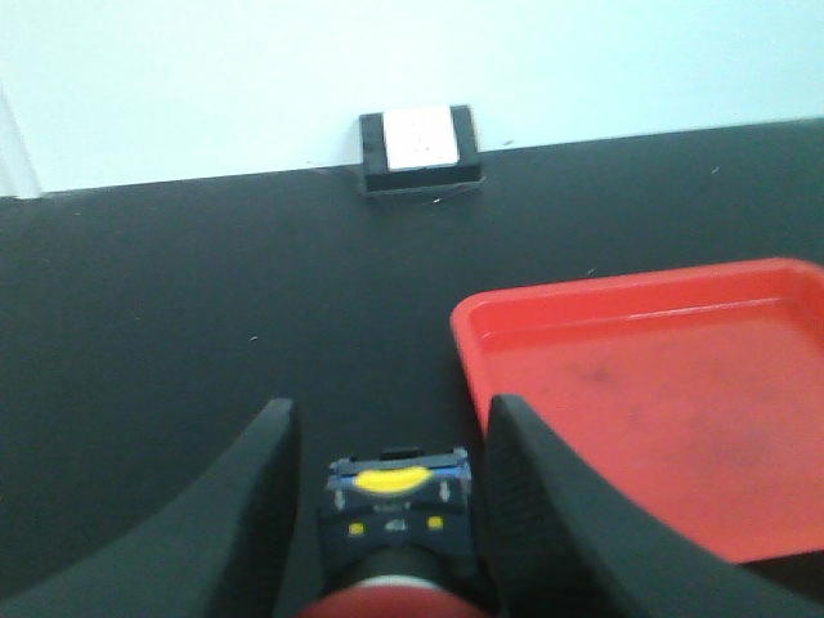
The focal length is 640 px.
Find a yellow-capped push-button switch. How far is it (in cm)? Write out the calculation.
Location: (379, 482)
Opposite edges: (356, 484), (427, 478)
Span in pixels = sqrt((427 - 356)^2 + (484 - 478)^2) = 71 px
Physical span: about 1.3 cm
Depth = focal length * physical span / span in pixels = 640 * 1.3 / 71 = 11.7 cm
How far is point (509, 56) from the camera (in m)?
0.807
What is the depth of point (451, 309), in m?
0.590
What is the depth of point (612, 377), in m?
0.502
